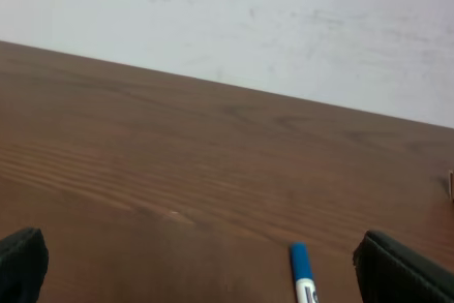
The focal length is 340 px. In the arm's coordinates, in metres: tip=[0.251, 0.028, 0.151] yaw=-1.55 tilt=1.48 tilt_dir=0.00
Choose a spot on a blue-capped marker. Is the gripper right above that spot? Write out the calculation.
Blue-capped marker: at (305, 288)
Going straight down, the gripper lands: below the picture
Offset right in the picture ~ 0.106 m
Offset up in the picture ~ 0.095 m
Picture right, in the arm's axes = (cos(yaw), sin(yaw)) = (cos(-1.55), sin(-1.55)) = (0.021, -1.000)
Picture up, in the arm's axes = (-sin(yaw), cos(yaw)) = (1.000, 0.021)
Move = offset right * picture right + offset up * picture up = 0.106 * (0.021, -1.000) + 0.095 * (1.000, 0.021) = (0.097, -0.104) m
New position = tip + move = (0.251, 0.028) + (0.097, -0.104) = (0.348, -0.076) m
Distance to move = sqrt(0.097**2 + (-0.104)**2) = 0.142 m
Lined up (within 0.02 m)? 0.142 >= 0.02, so no
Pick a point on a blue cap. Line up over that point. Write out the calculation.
Blue cap: at (298, 248)
Going straight down, the gripper lands: below the picture
Offset right in the picture ~ 0.112 m
Offset up in the picture ~ 0.136 m
Picture right, in the arm's axes = (cos(yaw), sin(yaw)) = (cos(-1.55), sin(-1.55)) = (0.021, -1.000)
Picture up, in the arm's axes = (-sin(yaw), cos(yaw)) = (1.000, 0.021)
Move = offset right * picture right + offset up * picture up = 0.112 * (0.021, -1.000) + 0.136 * (1.000, 0.021) = (0.138, -0.109) m
New position = tip + move = (0.251, 0.028) + (0.138, -0.109) = (0.389, -0.081) m
Distance to move = sqrt(0.138**2 + (-0.109)**2) = 0.176 m
Lined up to begin with (within 0.02 m)? 0.176 >= 0.02, so no
